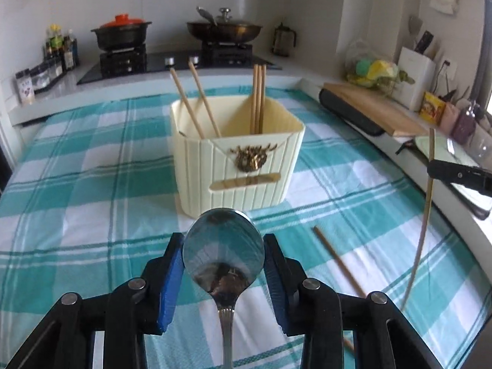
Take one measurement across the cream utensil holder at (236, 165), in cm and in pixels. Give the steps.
True size ≈ 17.7 cm
Edge pixels: (235, 95), (245, 211)
Size in the image = √((245 − 235)² + (211 − 95)²) = 116 px
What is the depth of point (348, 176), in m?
0.405
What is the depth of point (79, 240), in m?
0.268
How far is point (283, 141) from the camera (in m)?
0.265
